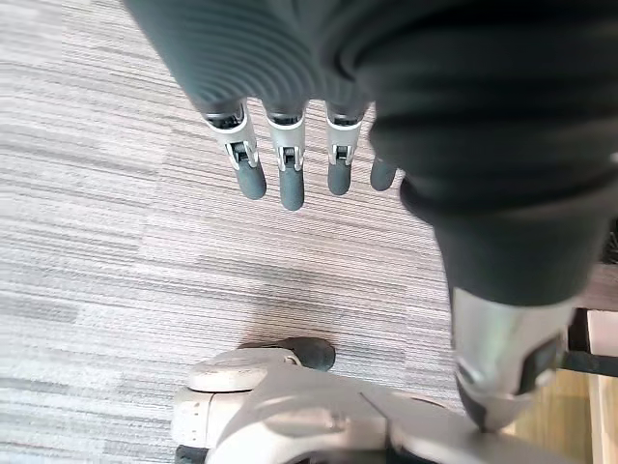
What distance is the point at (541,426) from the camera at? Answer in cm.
It's about 44.1 cm away.

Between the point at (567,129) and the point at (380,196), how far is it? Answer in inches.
approx 23.6 in

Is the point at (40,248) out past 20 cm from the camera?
yes

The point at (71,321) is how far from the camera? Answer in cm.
I'd estimate 48.7 cm.

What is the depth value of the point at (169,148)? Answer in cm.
That's 57.4 cm.

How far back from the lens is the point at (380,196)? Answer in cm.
Depth: 62.8 cm.

